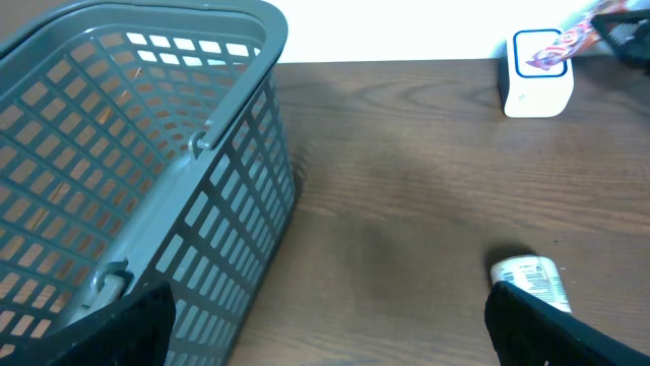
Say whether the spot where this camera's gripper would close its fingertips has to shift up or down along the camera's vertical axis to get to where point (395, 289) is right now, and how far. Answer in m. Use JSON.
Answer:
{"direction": "down", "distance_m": 0.102}

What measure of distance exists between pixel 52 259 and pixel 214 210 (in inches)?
12.35

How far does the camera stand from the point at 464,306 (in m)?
0.398

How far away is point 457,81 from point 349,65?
0.209 meters

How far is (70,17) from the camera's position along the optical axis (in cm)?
36.1

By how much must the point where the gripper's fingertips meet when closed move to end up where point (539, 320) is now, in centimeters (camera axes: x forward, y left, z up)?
(-2.1, -4.9, 0.2)

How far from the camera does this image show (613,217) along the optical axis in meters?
0.427

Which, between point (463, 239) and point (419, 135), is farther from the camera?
point (419, 135)

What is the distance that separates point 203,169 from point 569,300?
429mm

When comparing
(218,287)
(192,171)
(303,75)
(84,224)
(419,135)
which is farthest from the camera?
(303,75)

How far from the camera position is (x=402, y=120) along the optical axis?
1.862 feet

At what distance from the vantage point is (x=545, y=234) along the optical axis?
429mm

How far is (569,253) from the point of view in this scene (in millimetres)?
411

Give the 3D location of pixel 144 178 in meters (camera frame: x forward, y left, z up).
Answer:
(0.517, 0.288, 0.008)

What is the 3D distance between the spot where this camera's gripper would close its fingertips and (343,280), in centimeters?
35.5

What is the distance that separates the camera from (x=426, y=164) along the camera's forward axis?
0.514 m

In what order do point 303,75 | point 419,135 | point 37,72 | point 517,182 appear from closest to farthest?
point 37,72 → point 517,182 → point 419,135 → point 303,75

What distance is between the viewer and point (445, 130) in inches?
21.32

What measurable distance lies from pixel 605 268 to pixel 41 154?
0.690 meters

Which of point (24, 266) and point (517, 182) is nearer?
point (24, 266)

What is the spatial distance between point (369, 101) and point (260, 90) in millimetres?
355

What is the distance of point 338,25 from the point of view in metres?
0.609

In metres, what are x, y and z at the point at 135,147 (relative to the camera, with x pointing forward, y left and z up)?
(0.487, 0.286, 0.053)

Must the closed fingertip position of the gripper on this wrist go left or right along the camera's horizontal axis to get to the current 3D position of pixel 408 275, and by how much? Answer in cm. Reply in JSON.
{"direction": "right", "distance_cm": 10.6}

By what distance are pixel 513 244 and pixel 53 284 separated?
23.05 inches

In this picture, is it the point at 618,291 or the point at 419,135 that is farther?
the point at 419,135

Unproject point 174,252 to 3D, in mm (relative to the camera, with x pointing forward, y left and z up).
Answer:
(233, 109, -49)
